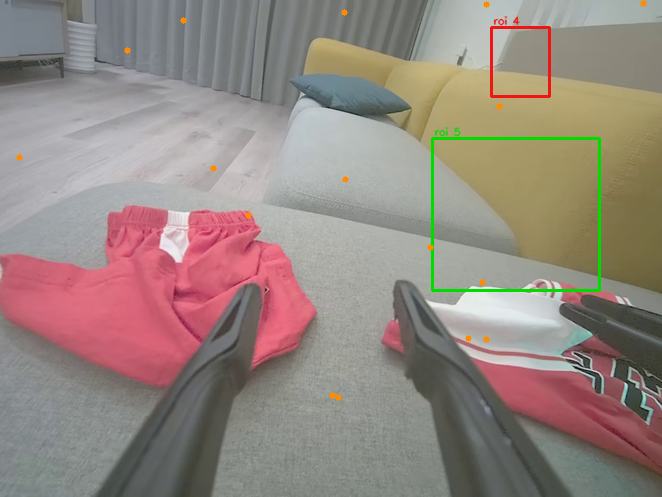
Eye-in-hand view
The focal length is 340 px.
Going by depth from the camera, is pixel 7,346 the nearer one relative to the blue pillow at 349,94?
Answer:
yes
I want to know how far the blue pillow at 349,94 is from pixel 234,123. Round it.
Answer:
approximately 107 cm
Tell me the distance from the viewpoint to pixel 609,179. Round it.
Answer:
approximately 62 cm
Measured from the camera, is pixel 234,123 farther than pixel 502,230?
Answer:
yes
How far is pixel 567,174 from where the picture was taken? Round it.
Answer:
approximately 70 cm
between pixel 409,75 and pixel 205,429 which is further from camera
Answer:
pixel 409,75
